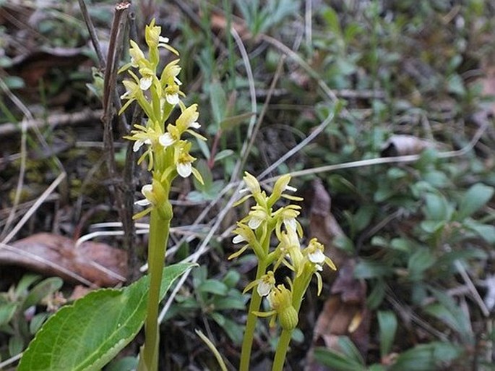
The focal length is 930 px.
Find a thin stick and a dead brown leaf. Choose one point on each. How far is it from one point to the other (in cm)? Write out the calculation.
Thin stick: pixel (391, 160), depth ≈ 47.9 cm
Dead brown leaf: pixel (325, 223), depth ≈ 46.3 cm
Offset in the image plane ≈ 4.7 cm
Depth offset = 47.9 − 46.3 = 1.6 cm
Straight-line distance = √(offset in the image plane² + depth offset²) = √(4.7² + 1.6²) = 5.0 cm
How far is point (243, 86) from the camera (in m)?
0.50
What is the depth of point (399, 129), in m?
0.53
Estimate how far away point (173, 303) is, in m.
0.41
